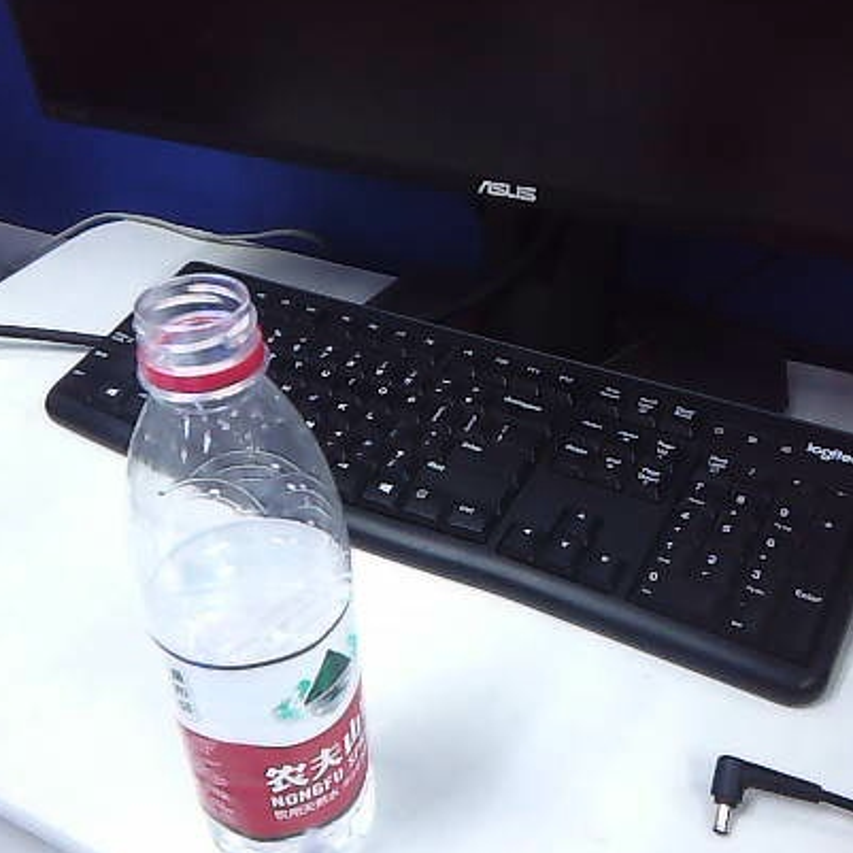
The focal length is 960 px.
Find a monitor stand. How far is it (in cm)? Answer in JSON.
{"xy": [547, 290], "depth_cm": 52.9}
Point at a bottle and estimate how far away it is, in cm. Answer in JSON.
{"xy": [235, 509], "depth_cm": 24.9}
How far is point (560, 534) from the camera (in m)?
0.451
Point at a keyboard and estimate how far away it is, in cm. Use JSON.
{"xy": [694, 528], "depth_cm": 44.3}
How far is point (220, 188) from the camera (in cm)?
73.3
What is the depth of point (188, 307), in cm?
23.2
